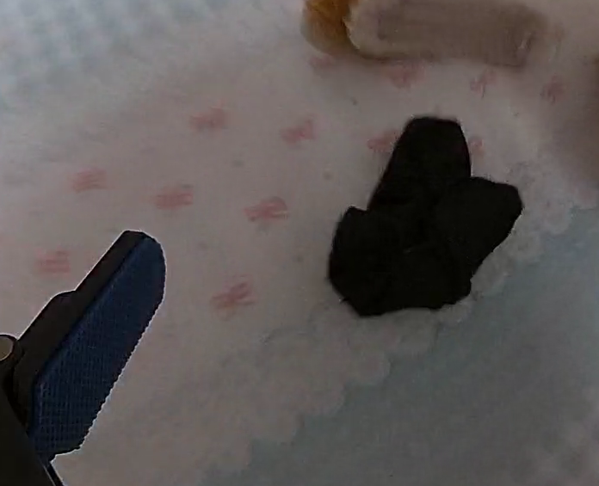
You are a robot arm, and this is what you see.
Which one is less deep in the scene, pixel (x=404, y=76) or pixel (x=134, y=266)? pixel (x=134, y=266)
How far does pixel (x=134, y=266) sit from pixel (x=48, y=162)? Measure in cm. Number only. 15.3
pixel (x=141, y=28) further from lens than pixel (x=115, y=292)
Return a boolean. True
